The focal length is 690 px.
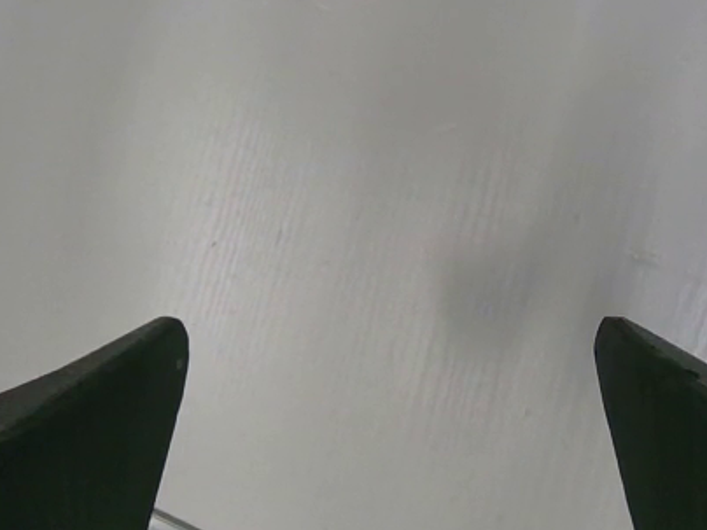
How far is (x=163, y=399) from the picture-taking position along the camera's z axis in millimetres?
138

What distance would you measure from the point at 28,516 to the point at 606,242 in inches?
8.26

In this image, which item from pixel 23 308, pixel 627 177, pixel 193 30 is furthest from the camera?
pixel 23 308

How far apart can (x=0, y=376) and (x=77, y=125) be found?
0.428 feet

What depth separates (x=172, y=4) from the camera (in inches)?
12.05

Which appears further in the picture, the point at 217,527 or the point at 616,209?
the point at 217,527

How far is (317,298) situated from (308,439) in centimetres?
6.0

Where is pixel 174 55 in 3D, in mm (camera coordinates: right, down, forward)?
(-79, -93, 307)

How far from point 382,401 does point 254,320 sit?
0.07m

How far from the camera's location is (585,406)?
0.830ft

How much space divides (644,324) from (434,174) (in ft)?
0.32

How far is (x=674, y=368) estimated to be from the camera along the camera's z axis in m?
0.11

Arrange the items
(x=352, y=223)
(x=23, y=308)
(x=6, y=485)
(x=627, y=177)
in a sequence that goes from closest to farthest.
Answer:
1. (x=6, y=485)
2. (x=627, y=177)
3. (x=352, y=223)
4. (x=23, y=308)

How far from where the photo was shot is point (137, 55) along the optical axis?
31.4cm

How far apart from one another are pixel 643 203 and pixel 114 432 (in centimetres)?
19.8

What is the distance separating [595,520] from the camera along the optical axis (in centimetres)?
25.4

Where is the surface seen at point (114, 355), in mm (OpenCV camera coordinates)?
(-40, 15, 120)

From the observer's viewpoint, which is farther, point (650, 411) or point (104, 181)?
point (104, 181)

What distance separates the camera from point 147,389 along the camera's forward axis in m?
0.13

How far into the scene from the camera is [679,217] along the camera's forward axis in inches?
9.35

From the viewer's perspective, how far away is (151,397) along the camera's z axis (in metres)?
0.13

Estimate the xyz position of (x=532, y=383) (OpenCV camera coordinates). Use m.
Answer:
(0.069, 0.045, 0.260)

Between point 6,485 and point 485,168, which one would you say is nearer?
point 6,485
